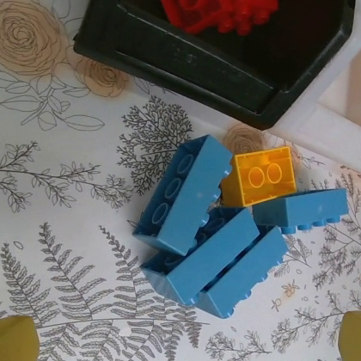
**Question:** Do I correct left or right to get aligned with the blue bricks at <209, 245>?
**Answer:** right

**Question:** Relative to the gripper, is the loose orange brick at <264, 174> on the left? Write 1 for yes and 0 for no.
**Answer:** 0

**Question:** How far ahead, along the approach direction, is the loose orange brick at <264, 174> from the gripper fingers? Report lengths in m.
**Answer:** approximately 0.131 m

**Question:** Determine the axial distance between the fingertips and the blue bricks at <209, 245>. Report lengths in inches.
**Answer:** approximately 3.2 in

